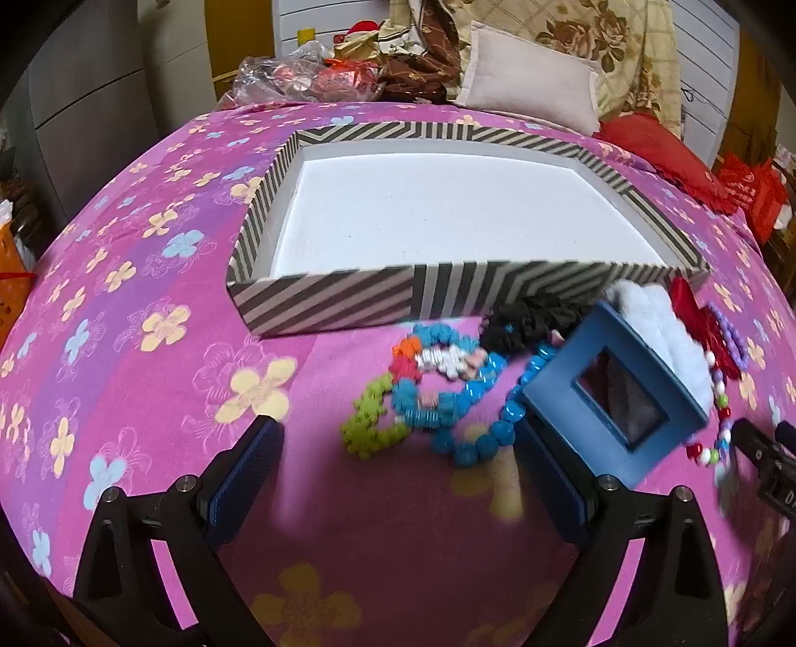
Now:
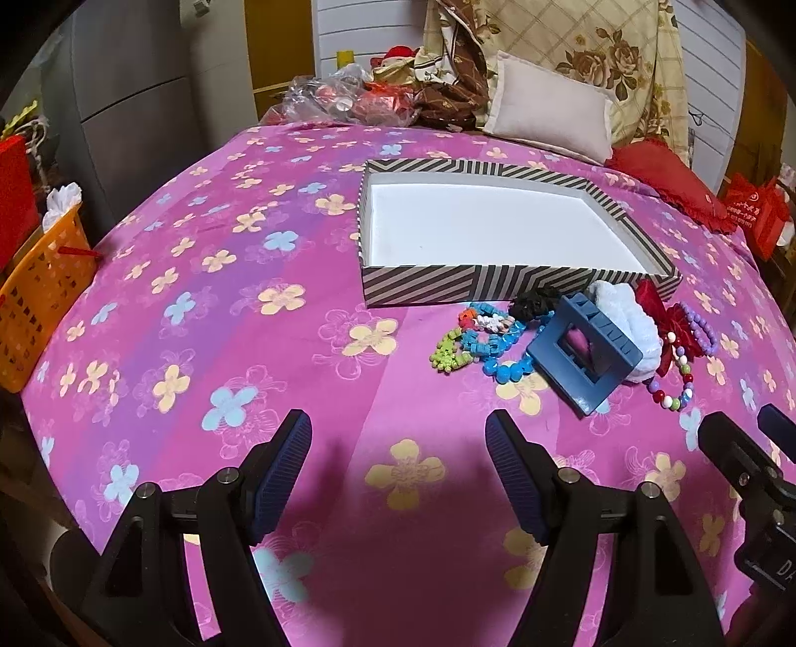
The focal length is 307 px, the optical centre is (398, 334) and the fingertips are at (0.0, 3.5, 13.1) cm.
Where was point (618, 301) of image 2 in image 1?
[654, 317]
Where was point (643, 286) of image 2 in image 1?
[675, 288]
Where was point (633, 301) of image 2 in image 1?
[673, 316]
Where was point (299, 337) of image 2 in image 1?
[172, 387]
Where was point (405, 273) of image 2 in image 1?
[296, 287]
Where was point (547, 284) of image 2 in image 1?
[541, 290]
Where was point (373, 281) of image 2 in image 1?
[251, 302]
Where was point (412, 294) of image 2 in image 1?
[320, 316]
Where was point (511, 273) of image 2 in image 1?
[481, 274]
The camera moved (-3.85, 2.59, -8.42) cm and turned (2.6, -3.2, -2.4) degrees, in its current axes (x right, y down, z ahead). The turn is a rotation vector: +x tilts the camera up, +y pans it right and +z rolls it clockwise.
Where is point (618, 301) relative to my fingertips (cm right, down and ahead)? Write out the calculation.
Match in image 1: (654, 317)
Lens distortion: noticeable, but triangulation still works here
With the camera's turn undone = (654, 317) rotated by (-2.6, 3.2, 2.4) degrees = (685, 342)
Parallax in x = 685 − 618 = 67 px
Pixels from centre = 685 − 398 = 287 px
Depth = (focal length × move right − pixels from centre × move ahead) / parallax = (307 × (-3.85) − 287 × (-8.42)) / 67 = (-1181.95 − (-2416.54)) / 67 = 1234.59 / 67 = 18.4 cm
Right of the camera ≈ 16.4 cm
Down from the camera ≈ -2.4 cm
From the fingertips = (right, down, depth) − fingertips = (16.4, -2.4, 18.4) − (0.0, 3.5, 13.1) = (16.4, -5.9, 5.3) cm
Is that point where the fingertips would close? no
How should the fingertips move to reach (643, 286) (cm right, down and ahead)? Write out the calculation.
Match in image 1: (675, 288)
Lens distortion: too large to triangulate
Depth by eye ≈ 19.7 cm
Right of the camera ≈ 20.8 cm
Down from the camera ≈ -4.0 cm
From the fingertips = (right, down, depth) − fingertips = (20.8, -4.0, 19.7) − (0.0, 3.5, 13.1) = (20.8, -7.5, 6.6) cm
Is that point where the fingertips would close? no
